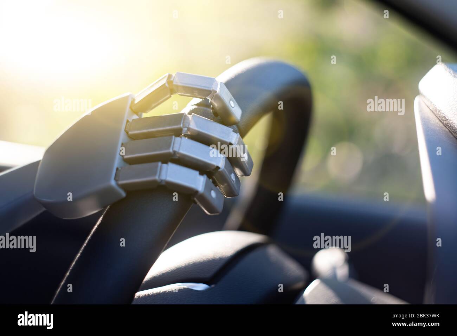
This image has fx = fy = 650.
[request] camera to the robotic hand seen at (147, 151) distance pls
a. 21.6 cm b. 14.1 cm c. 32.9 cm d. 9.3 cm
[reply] c
